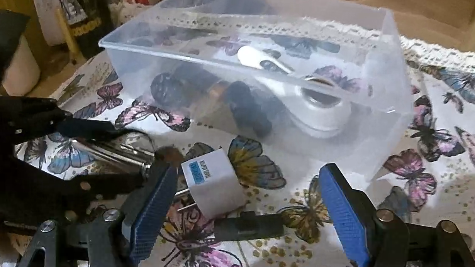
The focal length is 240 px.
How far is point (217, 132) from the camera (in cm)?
19.9
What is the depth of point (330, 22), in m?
0.295
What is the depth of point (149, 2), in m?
0.319
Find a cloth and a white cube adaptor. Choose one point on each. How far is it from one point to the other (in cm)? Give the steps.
Cloth: at (434, 169), depth ≈ 15.1 cm
White cube adaptor: at (217, 192), depth ≈ 13.5 cm
Gap in the image plane ≈ 17.6 cm
Depth gap = 15.1 - 13.5 = 1.6 cm
Distance = √(gap in the image plane² + depth gap²) = √(17.6² + 1.6²) = 17.7 cm
